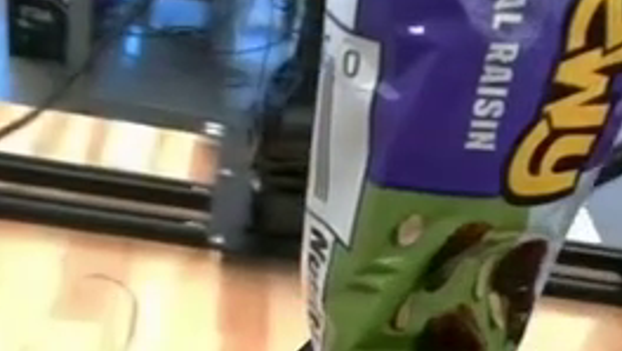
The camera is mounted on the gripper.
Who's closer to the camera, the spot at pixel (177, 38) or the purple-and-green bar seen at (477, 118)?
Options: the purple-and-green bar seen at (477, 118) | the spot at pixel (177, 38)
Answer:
the purple-and-green bar seen at (477, 118)
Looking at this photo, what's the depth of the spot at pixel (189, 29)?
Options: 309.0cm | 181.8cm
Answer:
309.0cm
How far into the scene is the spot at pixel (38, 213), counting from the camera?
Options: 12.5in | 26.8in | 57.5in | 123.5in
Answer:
26.8in
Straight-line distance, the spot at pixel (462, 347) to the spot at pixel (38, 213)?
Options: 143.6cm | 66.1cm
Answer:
66.1cm
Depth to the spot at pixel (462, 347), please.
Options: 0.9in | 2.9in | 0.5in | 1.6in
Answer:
2.9in
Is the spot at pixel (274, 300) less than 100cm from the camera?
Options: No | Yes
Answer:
Yes
